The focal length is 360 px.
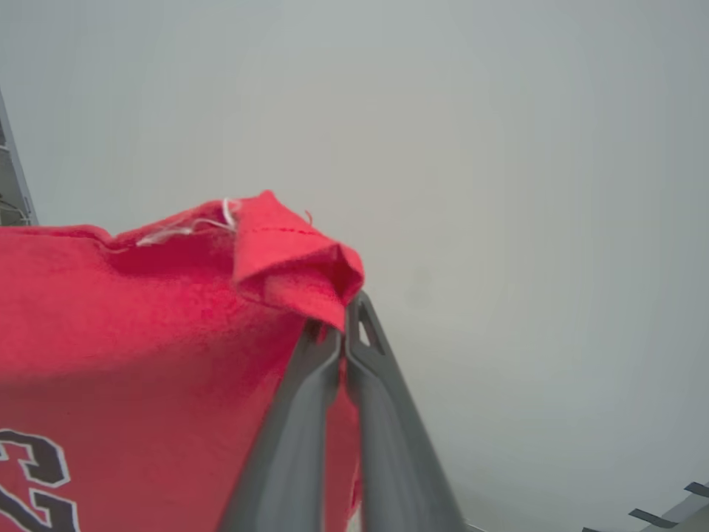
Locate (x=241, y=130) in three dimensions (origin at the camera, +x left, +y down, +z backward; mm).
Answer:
(142, -170, -447)

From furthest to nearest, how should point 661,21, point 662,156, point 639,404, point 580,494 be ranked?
1. point 580,494
2. point 639,404
3. point 662,156
4. point 661,21

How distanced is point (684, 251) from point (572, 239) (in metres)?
0.100

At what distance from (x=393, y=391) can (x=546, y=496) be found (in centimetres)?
68.2

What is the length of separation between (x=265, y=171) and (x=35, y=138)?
0.454 m

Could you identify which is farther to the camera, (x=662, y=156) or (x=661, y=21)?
(x=662, y=156)

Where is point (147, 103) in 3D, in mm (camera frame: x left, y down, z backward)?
(283, -221, -471)

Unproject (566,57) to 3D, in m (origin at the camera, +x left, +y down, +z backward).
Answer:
(-0.185, -0.183, -0.324)

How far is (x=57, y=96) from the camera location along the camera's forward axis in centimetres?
51.1

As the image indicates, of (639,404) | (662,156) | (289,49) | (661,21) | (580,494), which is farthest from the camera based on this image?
(580,494)

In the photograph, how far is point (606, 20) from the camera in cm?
30.5

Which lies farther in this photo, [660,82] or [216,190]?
[216,190]

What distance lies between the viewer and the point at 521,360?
0.480 meters

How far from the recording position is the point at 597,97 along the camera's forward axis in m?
0.331

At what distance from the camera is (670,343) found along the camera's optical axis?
16.23 inches

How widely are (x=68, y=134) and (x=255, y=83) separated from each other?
367mm

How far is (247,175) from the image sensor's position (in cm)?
47.3

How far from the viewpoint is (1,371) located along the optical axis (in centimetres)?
13.0

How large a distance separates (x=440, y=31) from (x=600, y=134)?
0.175 metres

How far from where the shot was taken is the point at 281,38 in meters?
0.384

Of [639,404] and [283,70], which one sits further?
[639,404]

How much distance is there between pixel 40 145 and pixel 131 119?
238 mm

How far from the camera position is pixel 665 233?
36.5 cm
